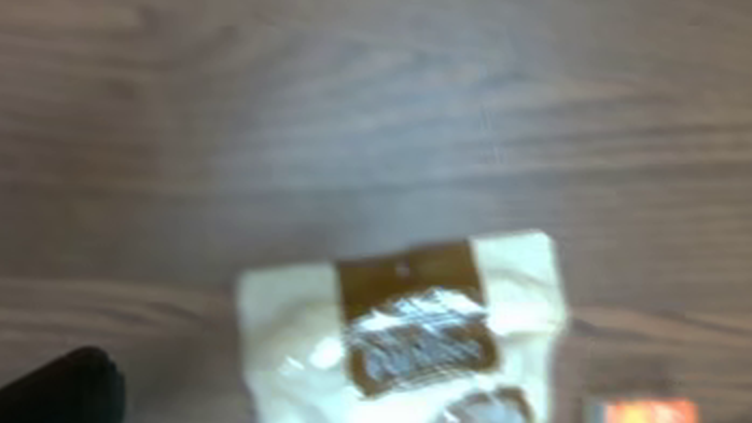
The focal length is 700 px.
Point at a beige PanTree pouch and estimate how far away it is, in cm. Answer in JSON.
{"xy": [399, 342], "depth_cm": 31.6}
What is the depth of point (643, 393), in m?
0.377
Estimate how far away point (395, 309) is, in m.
0.322
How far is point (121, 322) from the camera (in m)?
0.303
